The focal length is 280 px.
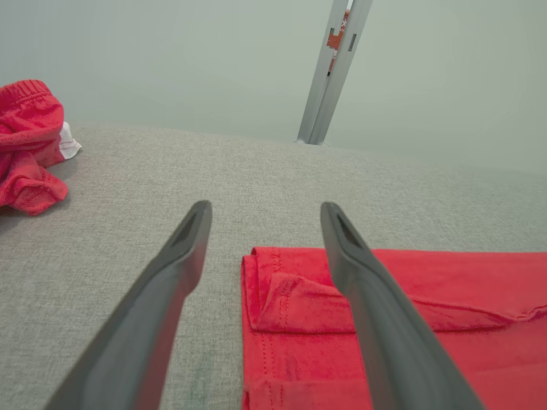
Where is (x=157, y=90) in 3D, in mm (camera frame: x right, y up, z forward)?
(-266, 262, 608)

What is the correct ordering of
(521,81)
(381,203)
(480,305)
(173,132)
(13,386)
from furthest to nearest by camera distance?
(521,81)
(173,132)
(381,203)
(480,305)
(13,386)

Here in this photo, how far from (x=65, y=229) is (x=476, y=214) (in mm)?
419

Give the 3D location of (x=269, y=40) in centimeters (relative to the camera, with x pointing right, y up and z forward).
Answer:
(-0.9, 35.0, 57.5)

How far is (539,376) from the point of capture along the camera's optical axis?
18.2 centimetres

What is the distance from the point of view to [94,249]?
0.630 feet

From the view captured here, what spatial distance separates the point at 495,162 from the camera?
0.854 m

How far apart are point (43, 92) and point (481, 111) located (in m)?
0.928

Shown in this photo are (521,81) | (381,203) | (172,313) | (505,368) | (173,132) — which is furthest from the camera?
(521,81)

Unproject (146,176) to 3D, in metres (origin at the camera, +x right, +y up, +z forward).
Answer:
(-0.127, 0.029, 0.268)

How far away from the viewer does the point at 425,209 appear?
0.318 meters

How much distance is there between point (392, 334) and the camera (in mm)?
63

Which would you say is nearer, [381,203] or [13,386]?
[13,386]

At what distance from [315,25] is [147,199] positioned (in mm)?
534

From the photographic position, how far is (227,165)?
312 millimetres

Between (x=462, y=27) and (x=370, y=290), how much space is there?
0.779 meters

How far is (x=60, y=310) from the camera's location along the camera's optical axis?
0.157 m

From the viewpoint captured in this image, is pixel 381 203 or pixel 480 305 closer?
pixel 480 305

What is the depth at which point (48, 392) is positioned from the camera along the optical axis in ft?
0.419

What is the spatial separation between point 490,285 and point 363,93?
557mm

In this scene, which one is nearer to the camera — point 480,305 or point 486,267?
point 480,305

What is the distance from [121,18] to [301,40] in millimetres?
372

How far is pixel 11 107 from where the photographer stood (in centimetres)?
21.4
